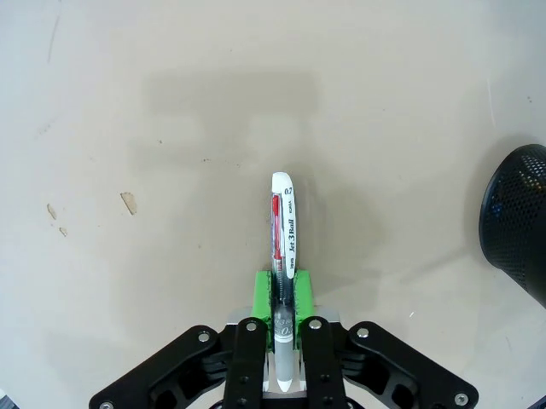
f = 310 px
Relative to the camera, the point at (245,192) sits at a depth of 14 centimeters.
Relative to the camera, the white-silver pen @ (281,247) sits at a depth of 14 centimeters.
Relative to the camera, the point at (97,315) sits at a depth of 17 centimeters.
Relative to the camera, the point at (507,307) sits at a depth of 16 centimeters.
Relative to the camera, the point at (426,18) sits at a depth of 11 centimeters.
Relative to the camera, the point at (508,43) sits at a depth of 11 centimeters.
